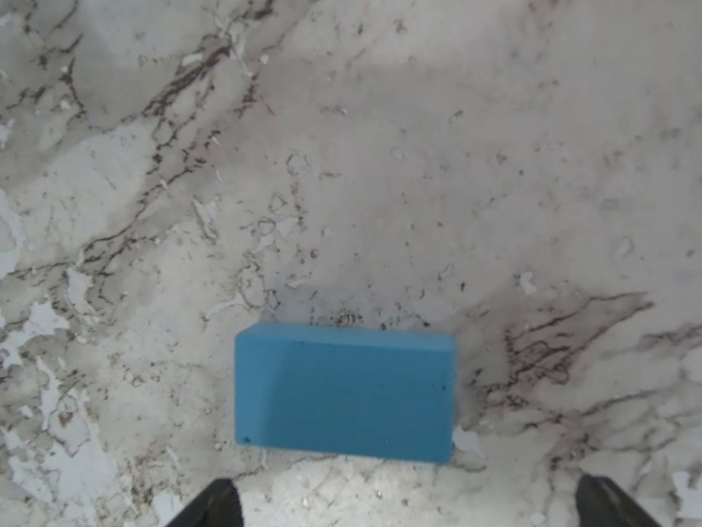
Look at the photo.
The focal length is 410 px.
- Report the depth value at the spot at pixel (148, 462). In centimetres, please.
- Estimated at 13.6 cm.
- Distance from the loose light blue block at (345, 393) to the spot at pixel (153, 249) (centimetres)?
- approx 7.2 cm
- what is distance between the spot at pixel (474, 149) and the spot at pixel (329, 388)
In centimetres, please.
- Close to 6.9 cm.
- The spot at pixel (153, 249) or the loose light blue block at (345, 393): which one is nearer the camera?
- It's the loose light blue block at (345, 393).
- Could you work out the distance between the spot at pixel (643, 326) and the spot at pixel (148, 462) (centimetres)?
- About 15.0 cm, straight-line.
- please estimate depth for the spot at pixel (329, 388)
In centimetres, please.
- 10.2 cm.
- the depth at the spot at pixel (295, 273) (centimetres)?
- Estimated at 12.2 cm.
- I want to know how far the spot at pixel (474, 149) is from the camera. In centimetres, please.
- The depth is 10.8 cm.
